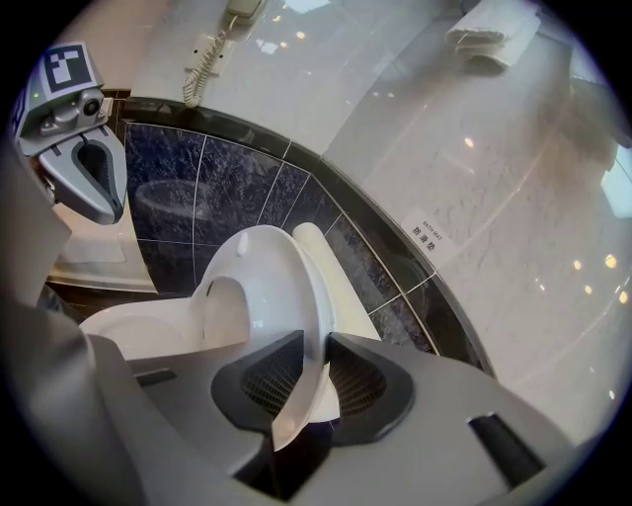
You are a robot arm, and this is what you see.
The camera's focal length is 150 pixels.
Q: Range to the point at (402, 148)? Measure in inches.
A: 9 inches
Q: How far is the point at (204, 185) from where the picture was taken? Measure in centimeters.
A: 36 centimeters
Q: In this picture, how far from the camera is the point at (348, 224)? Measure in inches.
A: 13 inches
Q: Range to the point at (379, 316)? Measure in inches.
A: 11 inches
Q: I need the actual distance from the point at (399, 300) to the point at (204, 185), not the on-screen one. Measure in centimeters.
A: 58 centimeters
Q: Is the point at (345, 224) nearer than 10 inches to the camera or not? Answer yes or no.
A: no
